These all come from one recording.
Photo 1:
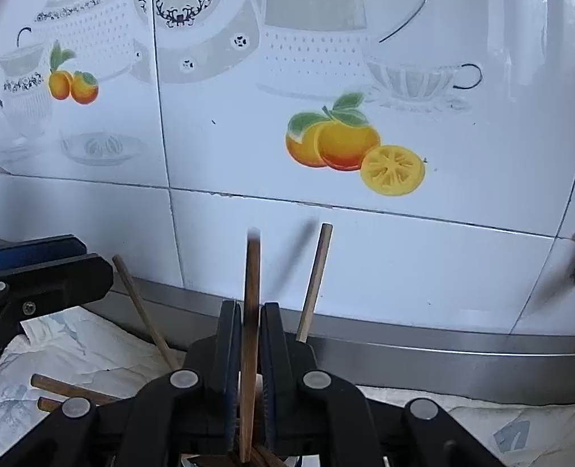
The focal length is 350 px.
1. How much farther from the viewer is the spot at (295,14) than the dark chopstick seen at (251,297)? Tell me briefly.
My estimate is 2.2 in.
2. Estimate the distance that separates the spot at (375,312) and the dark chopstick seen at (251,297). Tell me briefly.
About 7.7 in apart.
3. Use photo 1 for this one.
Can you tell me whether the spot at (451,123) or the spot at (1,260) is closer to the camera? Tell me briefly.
The spot at (1,260) is nearer.
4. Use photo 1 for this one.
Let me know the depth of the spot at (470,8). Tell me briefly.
6.5 in.
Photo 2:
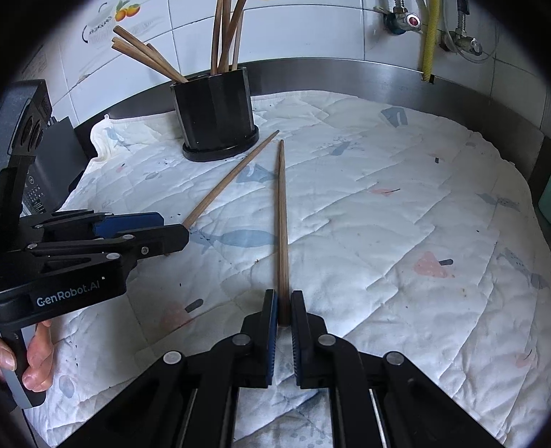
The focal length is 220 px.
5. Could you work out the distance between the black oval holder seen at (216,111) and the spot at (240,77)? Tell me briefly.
About 2.1 in apart.
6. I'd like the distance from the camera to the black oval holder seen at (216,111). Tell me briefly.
Close to 9.2 in.
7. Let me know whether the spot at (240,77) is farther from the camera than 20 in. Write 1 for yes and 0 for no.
0
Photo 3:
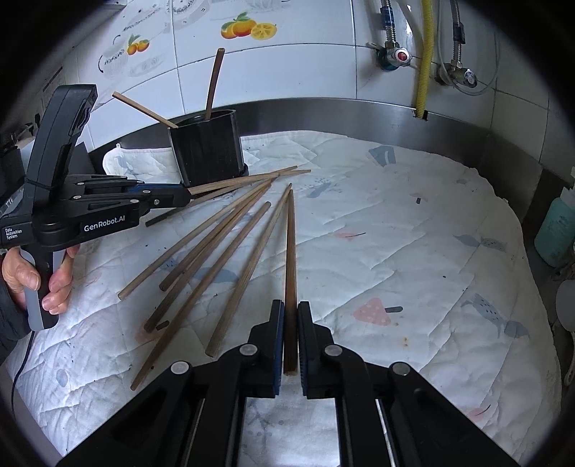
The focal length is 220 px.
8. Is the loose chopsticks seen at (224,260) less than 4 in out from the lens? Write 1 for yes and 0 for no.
0
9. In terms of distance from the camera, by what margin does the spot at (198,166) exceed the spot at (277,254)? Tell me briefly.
Close to 2.5 in.
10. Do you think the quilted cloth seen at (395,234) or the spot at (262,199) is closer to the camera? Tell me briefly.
The quilted cloth seen at (395,234) is closer.
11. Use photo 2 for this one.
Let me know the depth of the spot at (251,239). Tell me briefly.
6.5 in.
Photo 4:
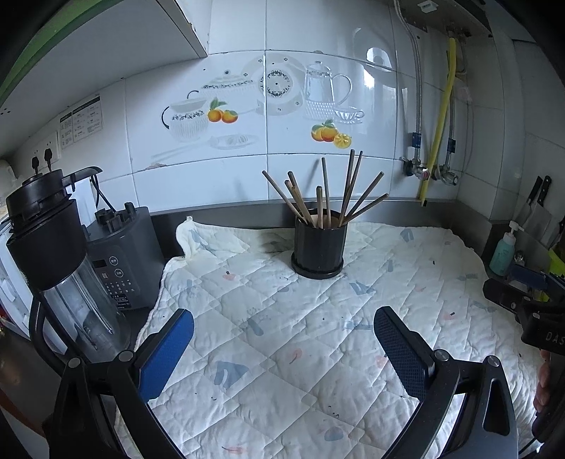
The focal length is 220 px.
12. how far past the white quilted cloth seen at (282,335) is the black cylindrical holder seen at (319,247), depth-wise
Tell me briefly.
3.5 in behind.
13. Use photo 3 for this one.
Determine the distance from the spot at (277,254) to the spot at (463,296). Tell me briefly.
The distance is about 7.0 in.
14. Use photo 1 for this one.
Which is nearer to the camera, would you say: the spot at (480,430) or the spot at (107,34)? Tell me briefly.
That would be the spot at (107,34).
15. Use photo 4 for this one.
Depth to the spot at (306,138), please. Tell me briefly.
Roughly 17.5 in.
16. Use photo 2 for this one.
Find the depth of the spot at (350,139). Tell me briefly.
Close to 11.0 in.
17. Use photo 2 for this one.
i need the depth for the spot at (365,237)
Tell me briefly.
The camera is 6.1 in from the spot at (365,237).
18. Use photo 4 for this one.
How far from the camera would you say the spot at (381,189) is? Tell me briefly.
About 21.0 in from the camera.
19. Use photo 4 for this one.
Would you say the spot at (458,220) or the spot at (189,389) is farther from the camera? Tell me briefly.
It's the spot at (458,220).
